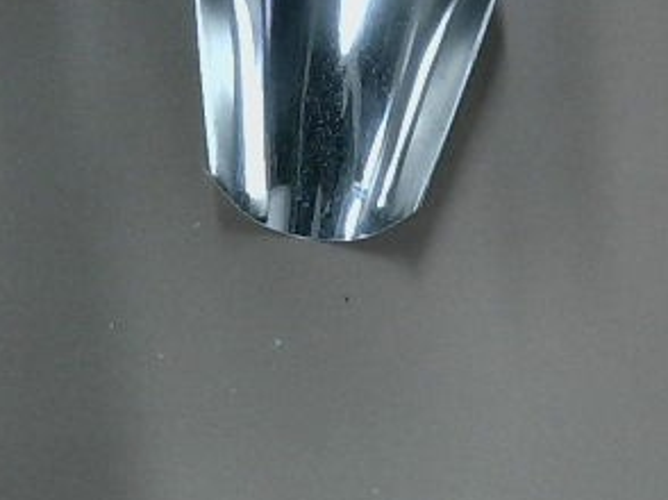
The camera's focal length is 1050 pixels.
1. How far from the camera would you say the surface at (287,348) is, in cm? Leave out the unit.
35.3
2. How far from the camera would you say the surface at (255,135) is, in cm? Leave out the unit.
34.2
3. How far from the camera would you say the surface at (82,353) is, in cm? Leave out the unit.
35.1
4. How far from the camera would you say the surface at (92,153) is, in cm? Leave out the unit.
35.7
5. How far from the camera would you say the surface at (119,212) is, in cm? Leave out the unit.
35.6
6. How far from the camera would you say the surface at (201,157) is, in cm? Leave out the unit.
35.8
